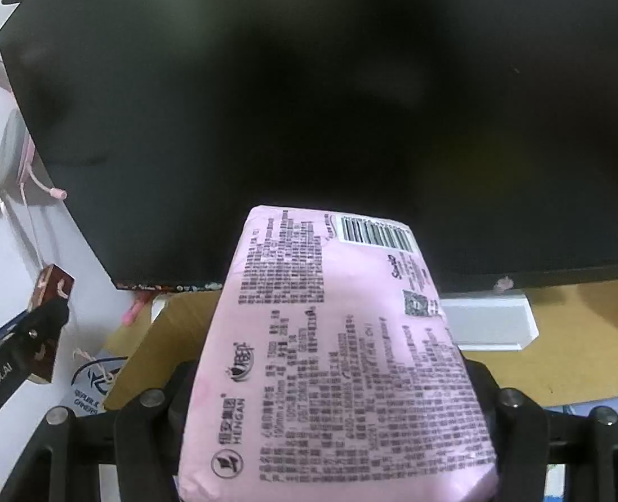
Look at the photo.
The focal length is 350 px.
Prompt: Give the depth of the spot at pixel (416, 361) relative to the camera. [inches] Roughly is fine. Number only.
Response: 3

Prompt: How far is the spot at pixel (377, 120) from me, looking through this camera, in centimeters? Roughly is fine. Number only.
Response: 20

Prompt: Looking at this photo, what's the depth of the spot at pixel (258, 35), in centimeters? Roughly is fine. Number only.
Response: 18

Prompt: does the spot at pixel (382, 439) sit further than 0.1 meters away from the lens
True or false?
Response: false

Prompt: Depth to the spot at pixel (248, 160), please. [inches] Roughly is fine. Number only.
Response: 9

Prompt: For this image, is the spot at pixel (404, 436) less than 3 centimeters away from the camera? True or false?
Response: false

